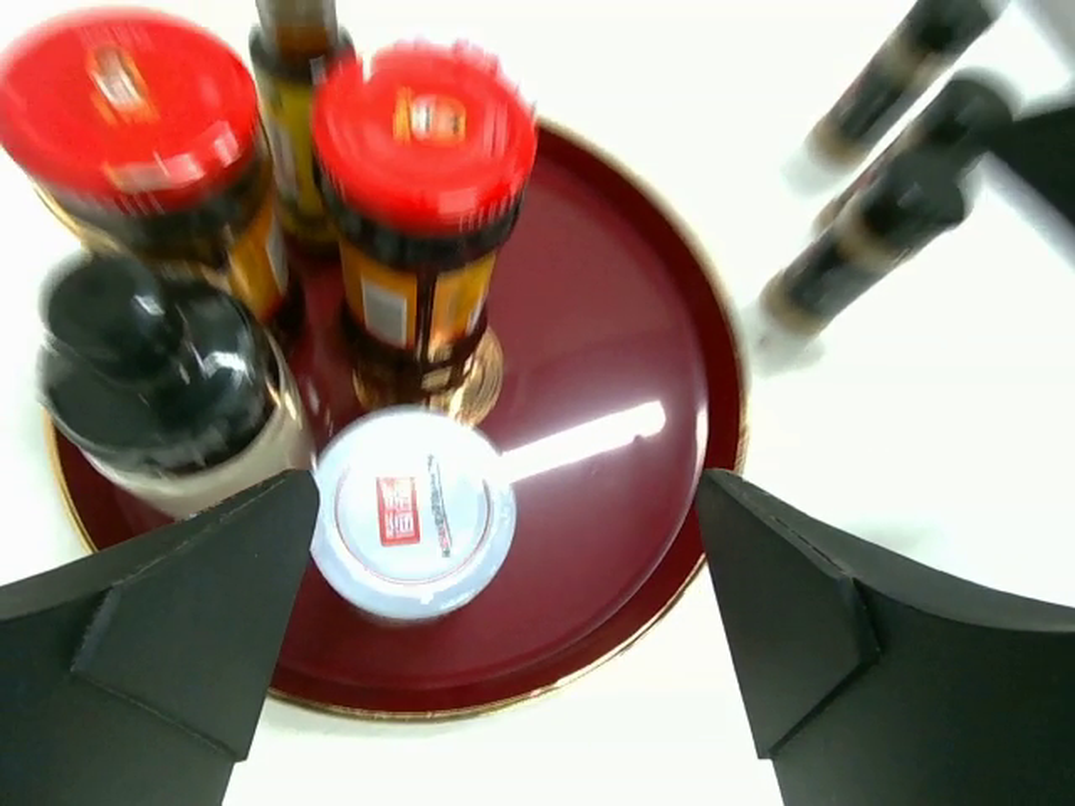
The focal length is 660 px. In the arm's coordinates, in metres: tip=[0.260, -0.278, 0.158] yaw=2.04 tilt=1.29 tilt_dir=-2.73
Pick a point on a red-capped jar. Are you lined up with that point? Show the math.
Red-capped jar: pixel (424, 133)
Going straight down, the gripper lands at: (474, 531)
Gap right in the picture ≈ -0.025 m
Gap up in the picture ≈ 0.106 m
Picture right, in the arm's axes = (cos(yaw), sin(yaw)) = (cos(2.04), sin(2.04)) = (-0.452, 0.892)
Picture up, in the arm's axes = (-sin(yaw), cos(yaw)) = (-0.892, -0.452)
Move = gap right × picture right + gap up × picture up = -0.025 × (-0.452, 0.892) + 0.106 × (-0.892, -0.452) = (-0.083, -0.070) m
Target = tip + move = (0.260, -0.278) + (-0.083, -0.070) = (0.177, -0.348) m
Distance to move = √((-0.083)² + (-0.070)²) = 0.109 m
Lined up (within 0.02 m)? 0.109 ≥ 0.02, so no
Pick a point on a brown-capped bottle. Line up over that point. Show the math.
Brown-capped bottle: pixel (296, 41)
Going straight down, the gripper lands at: (474, 531)
Gap right in the picture ≈ -0.068 m
Gap up in the picture ≈ 0.155 m
Picture right, in the arm's axes = (cos(yaw), sin(yaw)) = (cos(2.04), sin(2.04)) = (-0.452, 0.892)
Picture up, in the arm's axes = (-sin(yaw), cos(yaw)) = (-0.892, -0.452)
Move = gap right × picture right + gap up × picture up = -0.068 × (-0.452, 0.892) + 0.155 × (-0.892, -0.452) = (-0.108, -0.131) m
Target = tip + move = (0.260, -0.278) + (-0.108, -0.131) = (0.152, -0.409) m
Distance to move = √((-0.108)² + (-0.131)²) = 0.170 m
Lined up before moving (within 0.02 m)? 0.170 ≥ 0.02, so no
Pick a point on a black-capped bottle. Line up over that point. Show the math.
Black-capped bottle: pixel (162, 378)
Going straight down, the gripper lands at: (474, 531)
Gap right in the picture ≈ -0.084 m
Gap up in the picture ≈ 0.028 m
Picture right, in the arm's axes = (cos(yaw), sin(yaw)) = (cos(2.04), sin(2.04)) = (-0.452, 0.892)
Picture up, in the arm's axes = (-sin(yaw), cos(yaw)) = (-0.892, -0.452)
Move = gap right × picture right + gap up × picture up = -0.084 × (-0.452, 0.892) + 0.028 × (-0.892, -0.452) = (0.013, -0.088) m
Target = tip + move = (0.260, -0.278) + (0.013, -0.088) = (0.273, -0.366) m
Distance to move = √(0.013² + (-0.088)²) = 0.089 m
Lined up before moving (within 0.02 m)? 0.089 ≥ 0.02, so no
